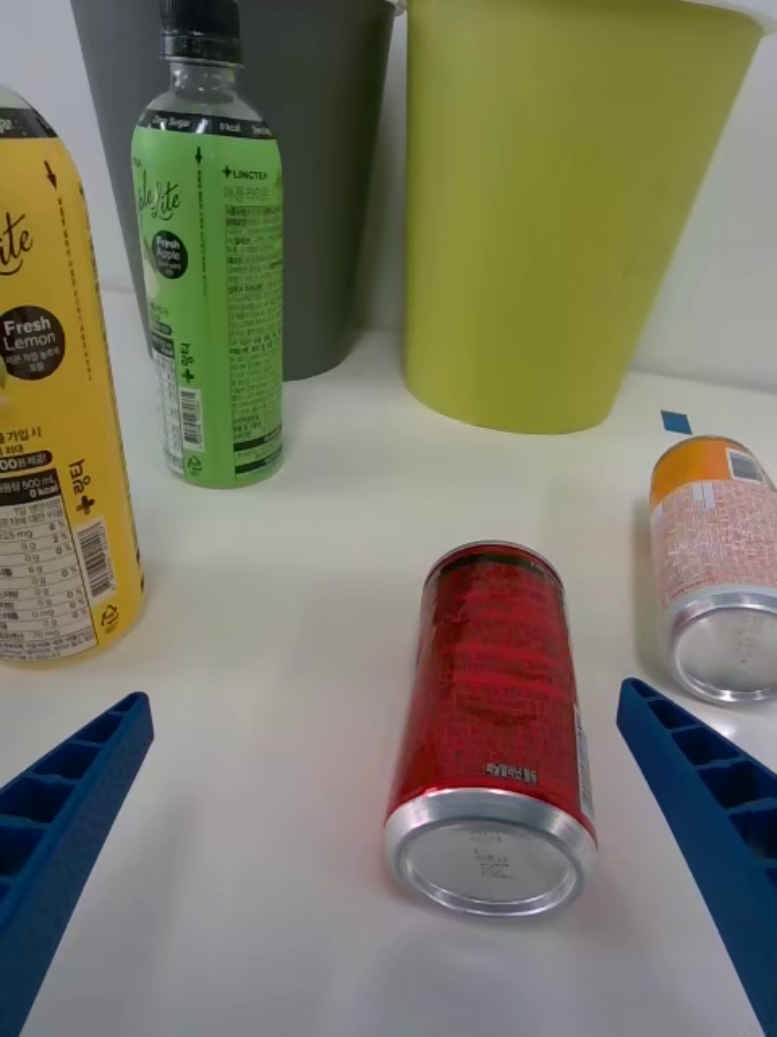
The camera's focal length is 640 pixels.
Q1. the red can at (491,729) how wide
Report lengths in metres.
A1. about 0.047 m

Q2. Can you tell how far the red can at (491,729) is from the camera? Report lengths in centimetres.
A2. about 15.6 cm

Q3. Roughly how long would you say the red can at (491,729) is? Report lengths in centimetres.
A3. about 11.0 cm

